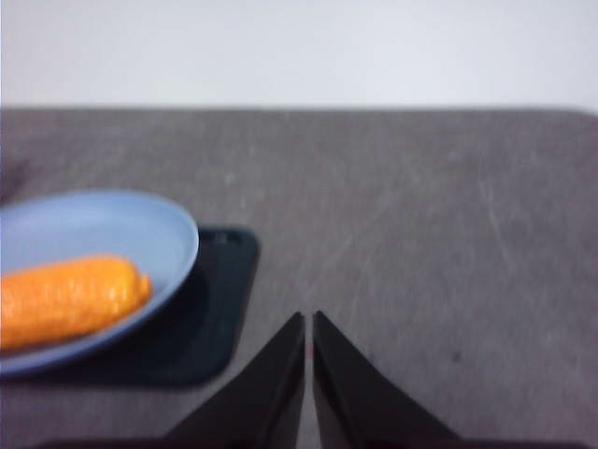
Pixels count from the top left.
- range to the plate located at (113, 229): 14.1in
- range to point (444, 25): 25.1in
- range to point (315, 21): 25.1in
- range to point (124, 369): 9.7in
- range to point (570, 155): 20.8in
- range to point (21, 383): 9.6in
